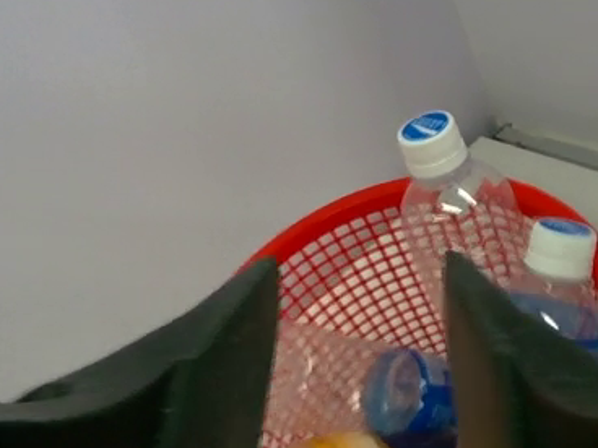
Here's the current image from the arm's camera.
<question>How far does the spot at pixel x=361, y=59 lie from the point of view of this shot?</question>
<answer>65.5 cm</answer>
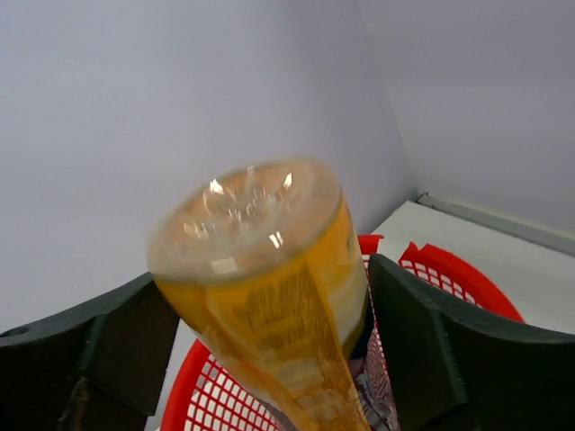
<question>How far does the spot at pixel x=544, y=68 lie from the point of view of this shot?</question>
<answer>36.8 cm</answer>
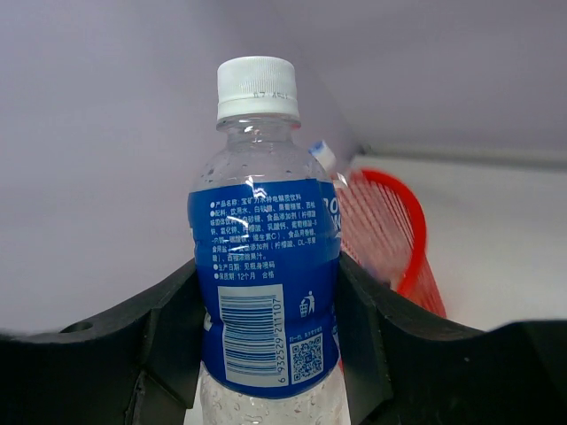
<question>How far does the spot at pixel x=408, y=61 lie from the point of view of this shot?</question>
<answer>57.3 cm</answer>
